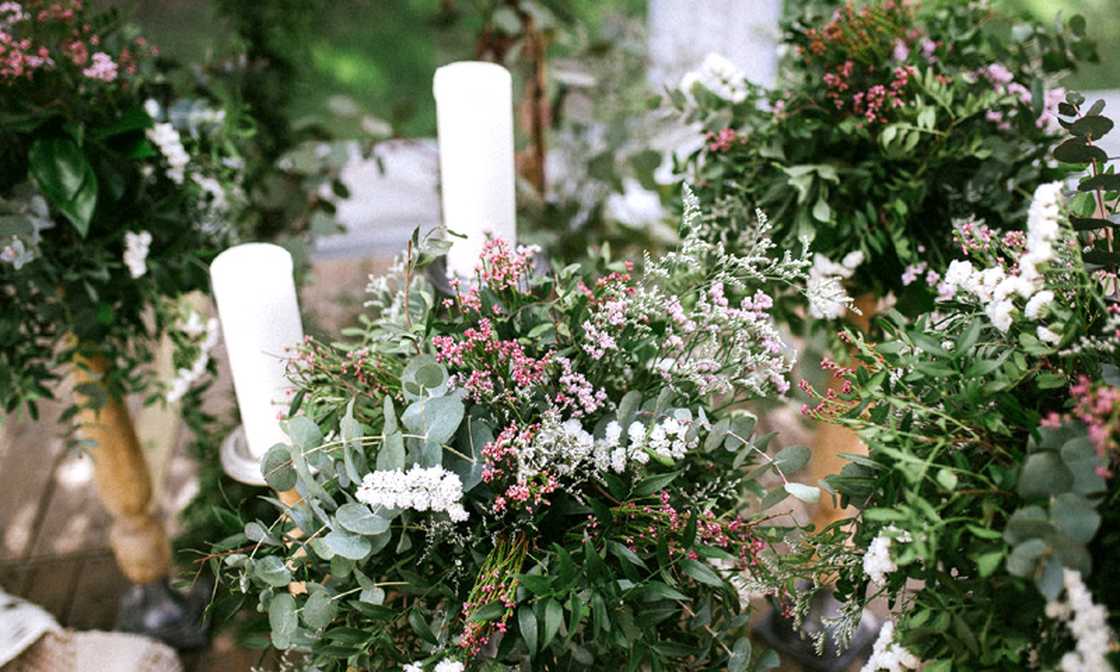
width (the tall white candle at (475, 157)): 6.1 centimetres.
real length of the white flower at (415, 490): 7.1 centimetres.
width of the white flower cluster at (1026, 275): 7.1 centimetres.
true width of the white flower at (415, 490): 3.0 centimetres.
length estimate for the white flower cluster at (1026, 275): 10.3 centimetres.
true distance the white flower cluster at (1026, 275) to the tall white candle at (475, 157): 45.4 centimetres.
